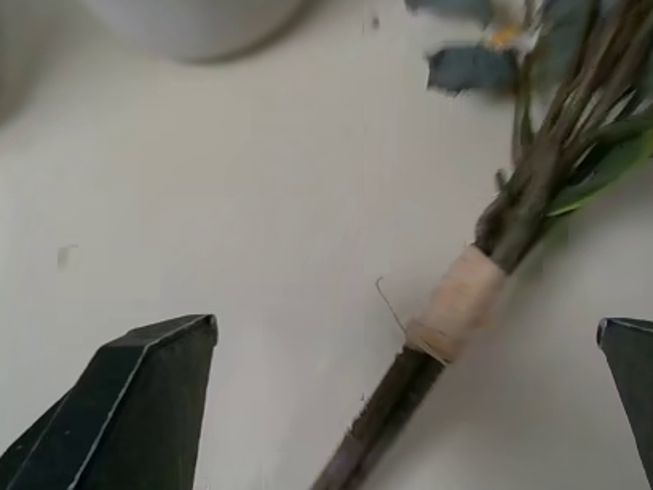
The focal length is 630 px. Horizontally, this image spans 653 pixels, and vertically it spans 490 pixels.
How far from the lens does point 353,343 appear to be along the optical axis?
0.161 metres

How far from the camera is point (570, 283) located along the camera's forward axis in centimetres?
15.3

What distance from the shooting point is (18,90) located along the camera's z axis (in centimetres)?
20.2

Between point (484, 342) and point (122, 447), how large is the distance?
0.106 metres

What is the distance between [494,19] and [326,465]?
13.0 centimetres

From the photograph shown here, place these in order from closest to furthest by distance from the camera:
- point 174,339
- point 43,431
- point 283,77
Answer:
point 43,431 < point 174,339 < point 283,77

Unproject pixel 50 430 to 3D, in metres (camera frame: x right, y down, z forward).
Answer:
(-0.028, 0.019, 0.064)

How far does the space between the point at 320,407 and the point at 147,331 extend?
7.7 cm

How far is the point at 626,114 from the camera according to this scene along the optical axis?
143 millimetres

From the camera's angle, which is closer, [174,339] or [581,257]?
[174,339]

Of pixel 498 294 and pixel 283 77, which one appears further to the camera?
pixel 283 77

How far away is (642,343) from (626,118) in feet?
0.234

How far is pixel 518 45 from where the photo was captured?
0.575ft

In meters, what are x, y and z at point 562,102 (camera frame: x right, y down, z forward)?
(0.055, -0.033, 0.146)

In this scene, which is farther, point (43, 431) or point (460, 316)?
point (460, 316)

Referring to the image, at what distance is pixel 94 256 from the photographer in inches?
7.34

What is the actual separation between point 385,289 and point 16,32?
0.148 metres

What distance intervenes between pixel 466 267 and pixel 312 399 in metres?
0.052

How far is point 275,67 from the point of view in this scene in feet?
0.633

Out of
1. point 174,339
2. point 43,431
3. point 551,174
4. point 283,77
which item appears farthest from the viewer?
point 283,77

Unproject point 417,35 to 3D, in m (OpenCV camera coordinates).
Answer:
(0.027, -0.061, 0.185)

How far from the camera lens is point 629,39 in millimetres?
141

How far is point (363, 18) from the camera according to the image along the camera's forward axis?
0.191 m
